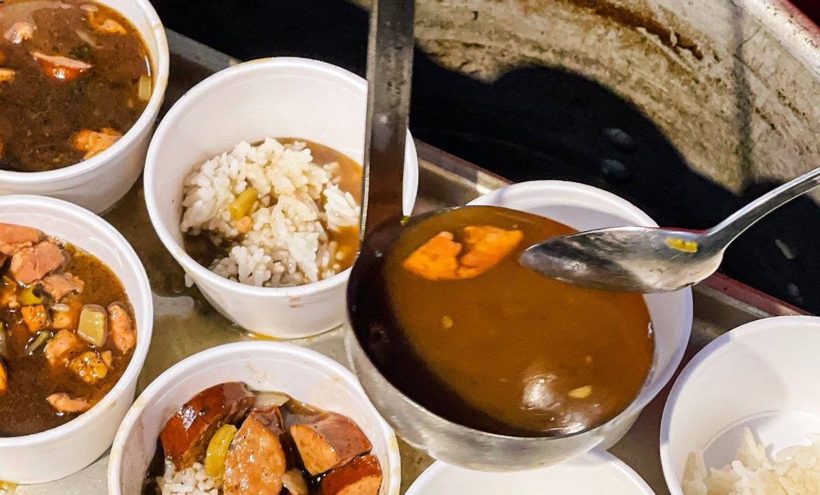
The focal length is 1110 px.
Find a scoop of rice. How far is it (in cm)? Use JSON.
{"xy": [275, 215], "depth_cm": 42.0}
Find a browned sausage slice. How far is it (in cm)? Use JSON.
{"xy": [203, 421], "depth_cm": 38.1}
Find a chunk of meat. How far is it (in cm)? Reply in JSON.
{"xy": [469, 262], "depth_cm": 33.2}
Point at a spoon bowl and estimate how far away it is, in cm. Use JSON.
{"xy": [627, 258], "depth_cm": 33.2}
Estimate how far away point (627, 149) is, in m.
0.488
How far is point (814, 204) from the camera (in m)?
0.419
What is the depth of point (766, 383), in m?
0.396
